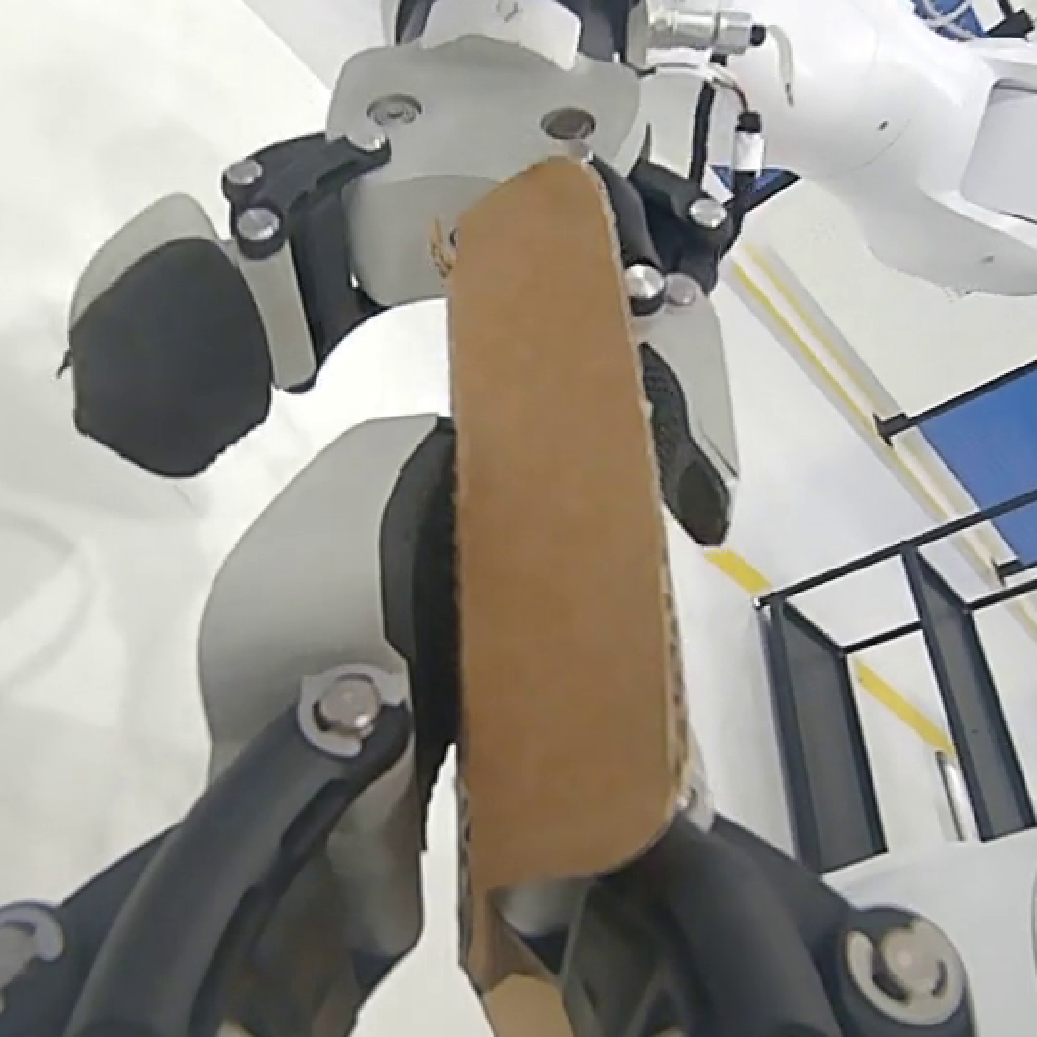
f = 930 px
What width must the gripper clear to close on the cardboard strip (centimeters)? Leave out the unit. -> 2.3
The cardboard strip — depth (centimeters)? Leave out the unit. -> 9.8
